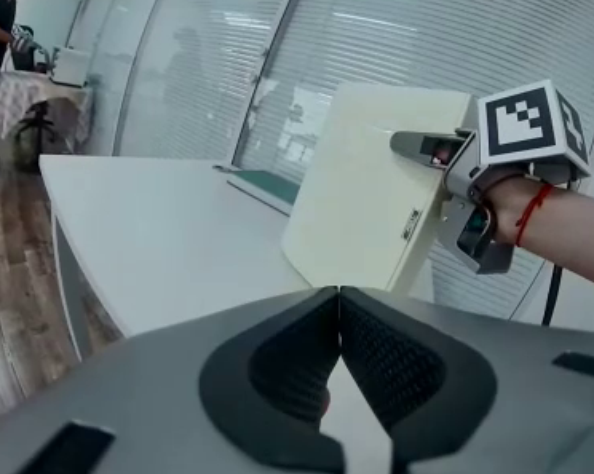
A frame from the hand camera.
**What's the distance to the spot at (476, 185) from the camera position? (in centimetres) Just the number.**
16.1

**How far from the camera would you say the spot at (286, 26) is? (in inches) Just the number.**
25.1

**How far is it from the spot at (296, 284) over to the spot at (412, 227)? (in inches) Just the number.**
7.9

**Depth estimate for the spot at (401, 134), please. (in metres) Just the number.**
0.235

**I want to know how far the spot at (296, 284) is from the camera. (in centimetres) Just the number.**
37.8

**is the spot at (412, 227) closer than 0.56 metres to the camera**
Yes.

